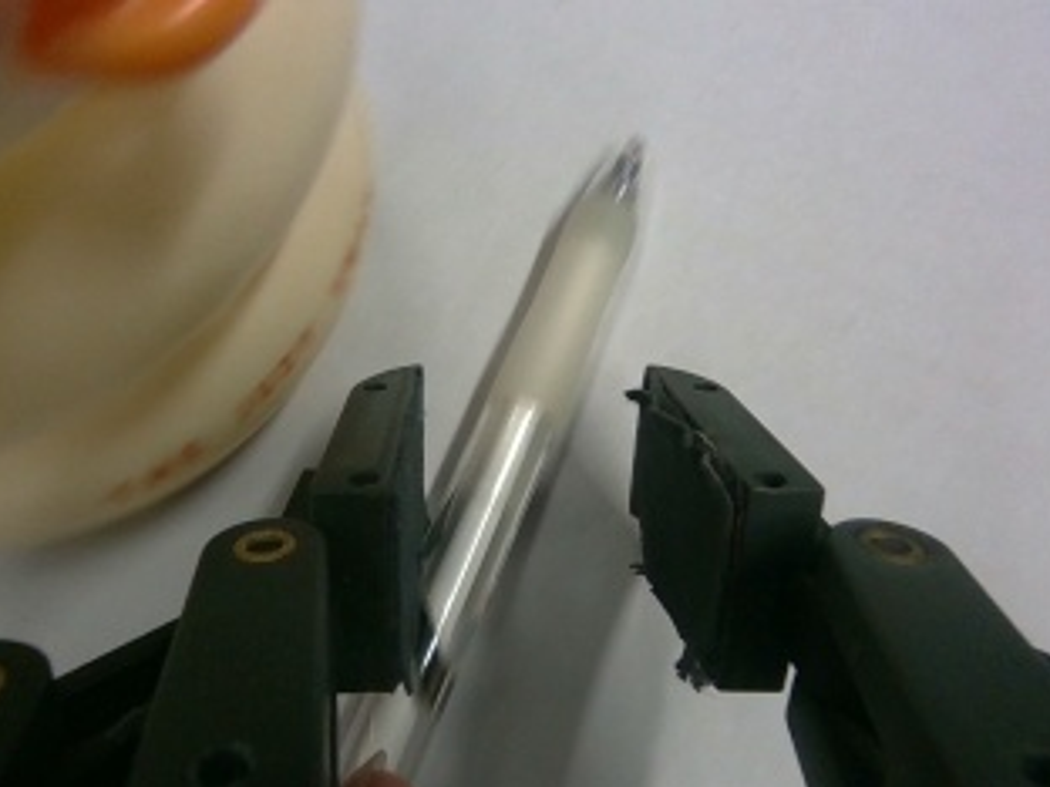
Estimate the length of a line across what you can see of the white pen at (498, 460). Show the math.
Real size ~ 1.3 cm
Opposite edges: (462, 444), (539, 478)
Size in pixels = sqrt((539 - 462)**2 + (478 - 444)**2) = 84 px
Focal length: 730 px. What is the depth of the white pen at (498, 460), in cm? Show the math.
Distance = focal length * real size / size in pixels = 730 * 1.3 / 84 = 11.3 cm
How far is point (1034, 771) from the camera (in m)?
0.044
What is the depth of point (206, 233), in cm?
6.1
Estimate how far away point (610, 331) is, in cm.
12.1
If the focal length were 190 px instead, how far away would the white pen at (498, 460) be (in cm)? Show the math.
Distance = focal length * real size / size in pixels = 190 * 1.3 / 84 = 2.9 cm
